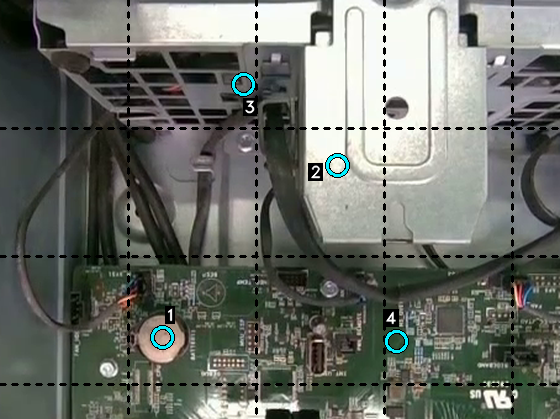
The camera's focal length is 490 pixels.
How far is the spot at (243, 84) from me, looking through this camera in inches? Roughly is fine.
Roughly 7 inches
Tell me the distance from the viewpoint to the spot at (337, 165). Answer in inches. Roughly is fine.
Roughly 5 inches
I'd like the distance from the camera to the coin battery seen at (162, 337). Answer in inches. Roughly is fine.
Roughly 8 inches
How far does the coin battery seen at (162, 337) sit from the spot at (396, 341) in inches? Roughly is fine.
Roughly 4 inches
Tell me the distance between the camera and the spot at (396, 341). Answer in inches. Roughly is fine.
Roughly 8 inches
